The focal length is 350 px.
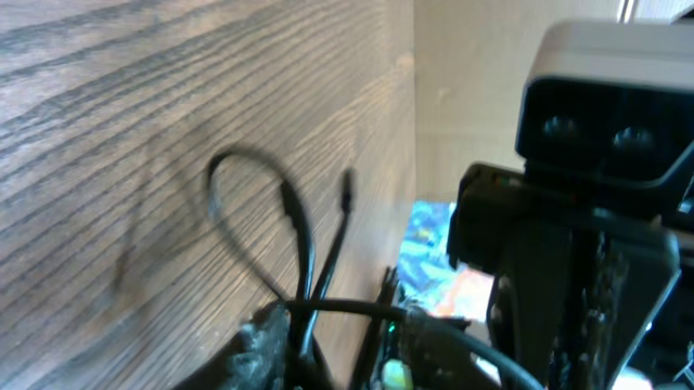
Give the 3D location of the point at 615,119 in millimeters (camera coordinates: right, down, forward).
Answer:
(74, -21, 97)

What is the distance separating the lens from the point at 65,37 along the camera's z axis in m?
0.12

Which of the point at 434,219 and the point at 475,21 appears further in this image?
the point at 434,219

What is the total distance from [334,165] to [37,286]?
0.944 ft

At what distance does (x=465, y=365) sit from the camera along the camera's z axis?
2.43 inches

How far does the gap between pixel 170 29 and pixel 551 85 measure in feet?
0.54

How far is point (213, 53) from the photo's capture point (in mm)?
193

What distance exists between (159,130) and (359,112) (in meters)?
0.32

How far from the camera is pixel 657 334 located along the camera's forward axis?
137mm

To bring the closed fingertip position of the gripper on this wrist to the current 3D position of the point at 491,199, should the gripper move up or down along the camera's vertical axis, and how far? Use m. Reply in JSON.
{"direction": "up", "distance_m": 0.032}

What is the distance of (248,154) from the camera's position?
0.23 m

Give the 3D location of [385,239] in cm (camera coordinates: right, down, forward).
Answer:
(7.2, 8.3, 67.1)

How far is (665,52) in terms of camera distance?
88mm

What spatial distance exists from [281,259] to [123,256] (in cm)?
14.3

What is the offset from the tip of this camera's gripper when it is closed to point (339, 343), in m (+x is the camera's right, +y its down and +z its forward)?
(-0.008, 0.150, 0.341)

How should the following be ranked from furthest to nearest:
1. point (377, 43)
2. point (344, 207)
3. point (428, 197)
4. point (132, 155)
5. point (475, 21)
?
1. point (428, 197)
2. point (475, 21)
3. point (377, 43)
4. point (344, 207)
5. point (132, 155)

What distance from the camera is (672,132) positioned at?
9.3 cm

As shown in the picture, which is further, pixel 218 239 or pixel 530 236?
pixel 218 239

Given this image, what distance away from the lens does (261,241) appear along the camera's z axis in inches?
9.94

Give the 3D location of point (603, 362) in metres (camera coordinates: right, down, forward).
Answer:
(0.075, 0.049, 0.102)

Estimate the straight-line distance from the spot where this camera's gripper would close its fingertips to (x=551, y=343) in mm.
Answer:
66

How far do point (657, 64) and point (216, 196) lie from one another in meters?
0.20

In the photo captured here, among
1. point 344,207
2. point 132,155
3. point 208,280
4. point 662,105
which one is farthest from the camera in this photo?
point 344,207

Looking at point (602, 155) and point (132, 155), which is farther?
point (132, 155)

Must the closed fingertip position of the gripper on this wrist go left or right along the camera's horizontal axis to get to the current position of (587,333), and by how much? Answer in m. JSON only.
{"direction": "right", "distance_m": 0.074}

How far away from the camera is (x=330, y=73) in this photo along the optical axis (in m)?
0.36

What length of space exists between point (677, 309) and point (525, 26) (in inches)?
33.50
